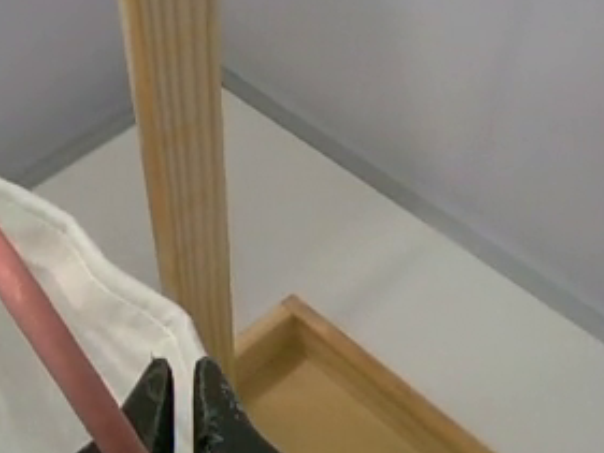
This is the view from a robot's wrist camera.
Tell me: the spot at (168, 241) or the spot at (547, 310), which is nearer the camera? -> The spot at (168, 241)
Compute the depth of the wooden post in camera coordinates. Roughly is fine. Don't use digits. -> Thirty-seven centimetres
